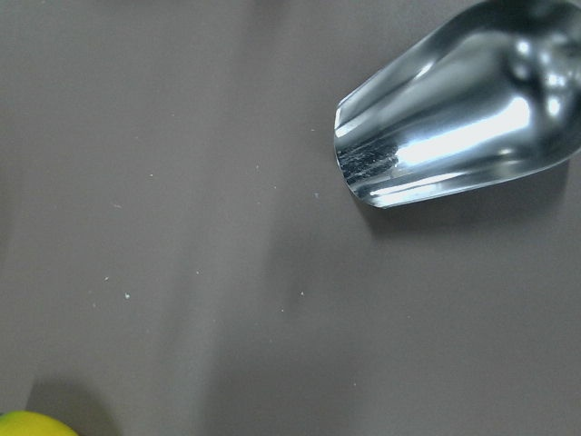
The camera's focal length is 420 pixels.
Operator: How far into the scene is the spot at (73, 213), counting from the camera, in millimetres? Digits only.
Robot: 300
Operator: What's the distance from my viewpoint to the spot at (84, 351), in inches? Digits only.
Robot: 11.3
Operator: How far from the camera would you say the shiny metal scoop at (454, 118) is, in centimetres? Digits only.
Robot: 24.4
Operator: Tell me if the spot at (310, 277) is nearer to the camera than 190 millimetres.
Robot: no
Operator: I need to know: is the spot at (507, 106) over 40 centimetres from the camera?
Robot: no
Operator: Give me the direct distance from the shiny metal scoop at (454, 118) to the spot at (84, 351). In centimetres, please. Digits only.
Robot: 28.3
